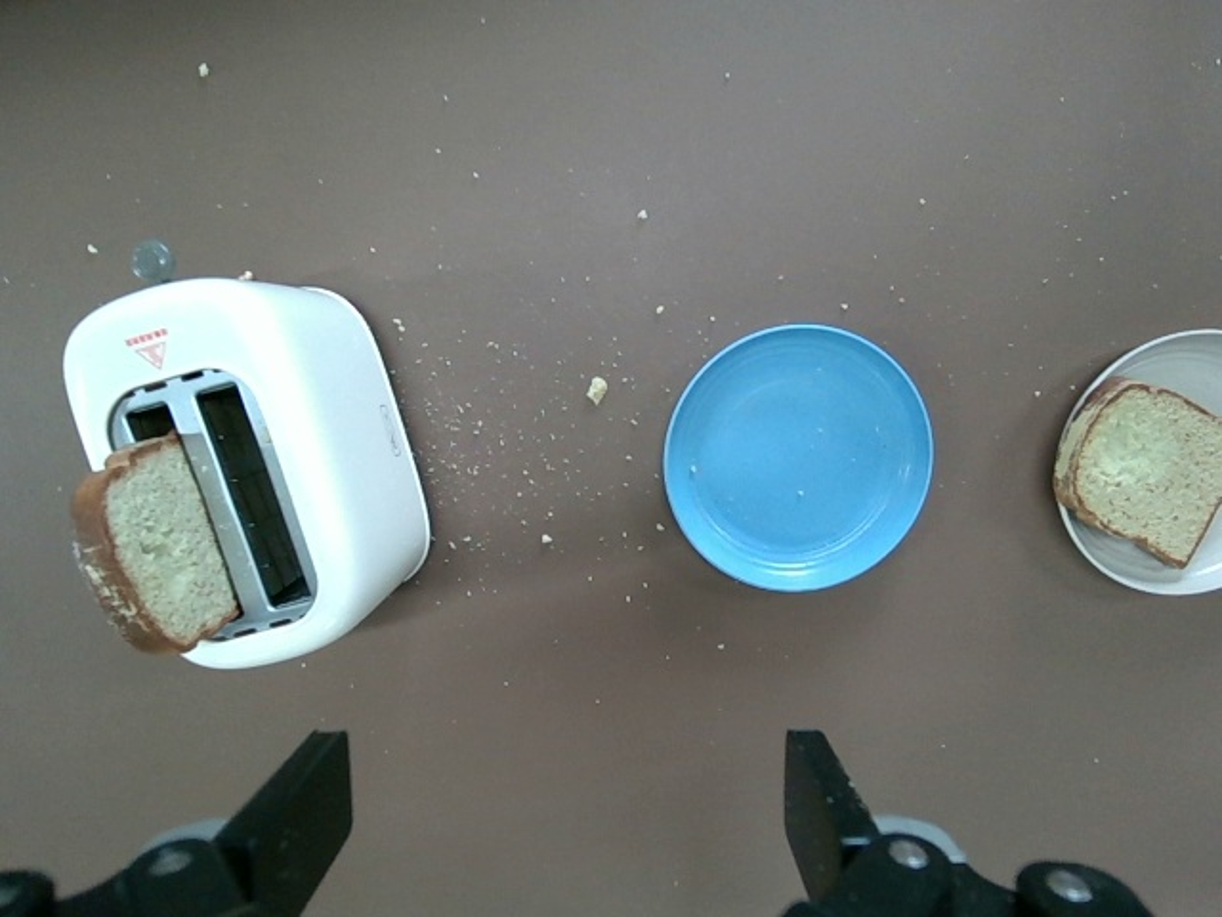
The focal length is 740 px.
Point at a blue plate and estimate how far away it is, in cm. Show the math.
Pixel: (799, 455)
Opposite edges: (702, 555), (895, 362)
Size in the image = √((895 - 702)² + (555 - 362)²) = 273 px
Physical size ≈ 19.8 cm
Depth = focal length · physical size / size in the image = 740 · 19.8 / 273 = 53.7 cm
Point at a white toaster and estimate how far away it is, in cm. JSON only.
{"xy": [337, 440], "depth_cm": 43.3}
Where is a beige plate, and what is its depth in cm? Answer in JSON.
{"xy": [1169, 365], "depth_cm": 54.5}
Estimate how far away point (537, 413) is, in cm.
56.1
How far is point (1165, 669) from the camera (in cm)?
58.9
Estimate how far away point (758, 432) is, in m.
0.56
